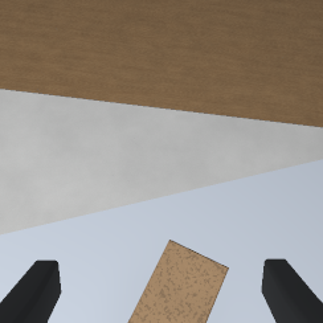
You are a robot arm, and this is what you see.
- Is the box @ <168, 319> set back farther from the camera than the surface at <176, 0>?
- No.
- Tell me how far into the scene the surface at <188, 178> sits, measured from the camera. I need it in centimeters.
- 31.4 centimeters.
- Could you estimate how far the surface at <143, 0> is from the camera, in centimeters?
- 165.1 centimeters.
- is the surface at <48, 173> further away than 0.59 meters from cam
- No.
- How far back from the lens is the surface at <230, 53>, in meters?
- 1.526 meters.
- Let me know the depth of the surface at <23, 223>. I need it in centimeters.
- 29.1 centimeters.
